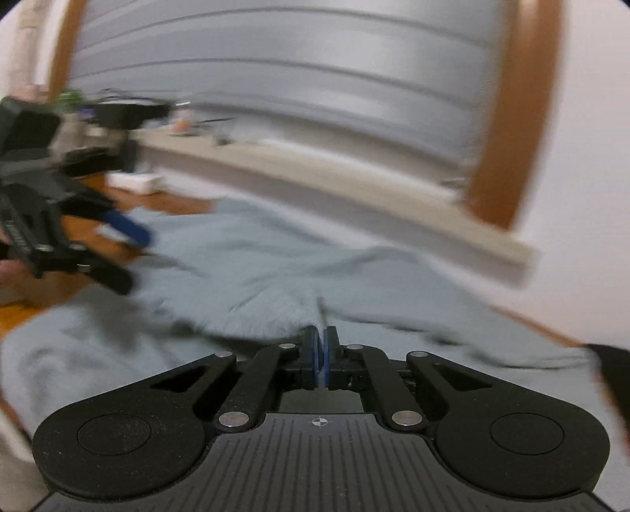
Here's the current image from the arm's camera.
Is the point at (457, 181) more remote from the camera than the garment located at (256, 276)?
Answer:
yes
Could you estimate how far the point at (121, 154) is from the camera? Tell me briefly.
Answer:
About 46.7 cm from the camera.
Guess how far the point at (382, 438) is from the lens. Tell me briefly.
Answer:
Approximately 5.3 cm.
